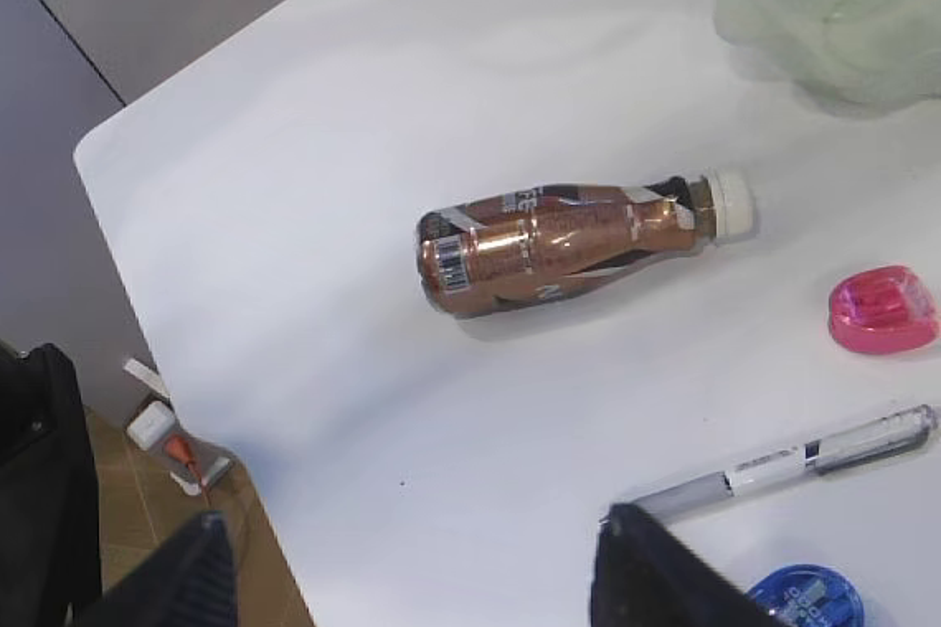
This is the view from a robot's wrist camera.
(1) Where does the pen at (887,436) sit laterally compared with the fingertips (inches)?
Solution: 7.7 inches right
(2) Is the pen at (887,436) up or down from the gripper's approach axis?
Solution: down
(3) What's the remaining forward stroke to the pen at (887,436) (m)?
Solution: 0.181 meters
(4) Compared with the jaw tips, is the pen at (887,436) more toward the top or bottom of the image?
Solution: top
